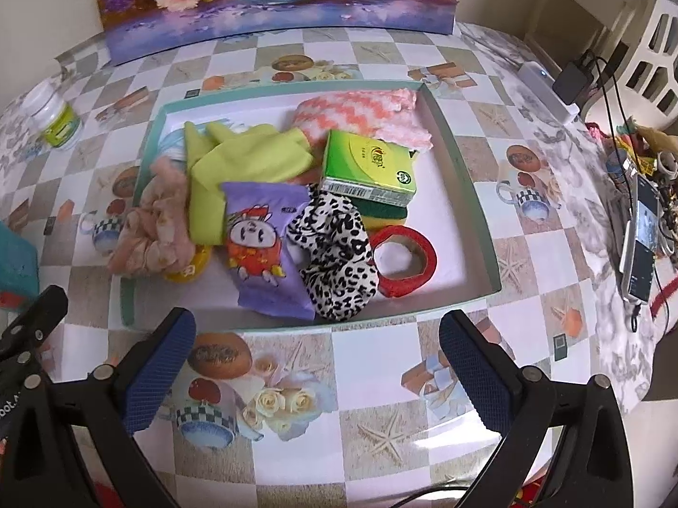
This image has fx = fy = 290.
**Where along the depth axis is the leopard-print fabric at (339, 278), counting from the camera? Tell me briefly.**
Maybe 7.3 inches.

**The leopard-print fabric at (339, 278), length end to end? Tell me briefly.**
close to 3.8 inches

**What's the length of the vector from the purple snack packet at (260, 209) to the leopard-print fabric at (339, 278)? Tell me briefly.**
Roughly 2.6 inches.

